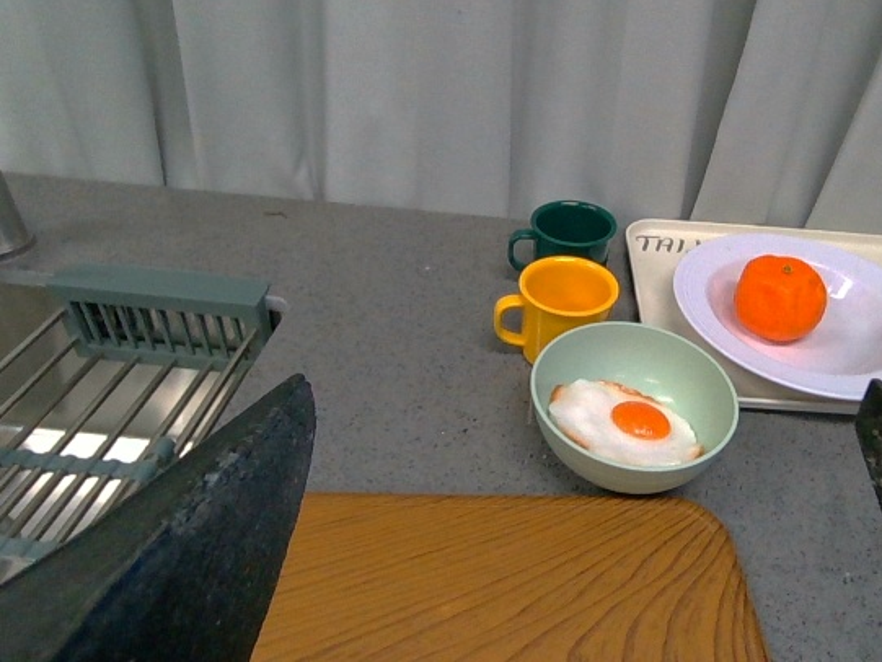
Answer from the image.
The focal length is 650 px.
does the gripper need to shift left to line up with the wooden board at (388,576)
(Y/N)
Y
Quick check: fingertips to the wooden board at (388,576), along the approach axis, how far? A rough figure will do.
about 15 centimeters
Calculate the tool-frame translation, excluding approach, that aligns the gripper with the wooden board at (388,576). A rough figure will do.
8 centimeters to the left, 24 centimeters down
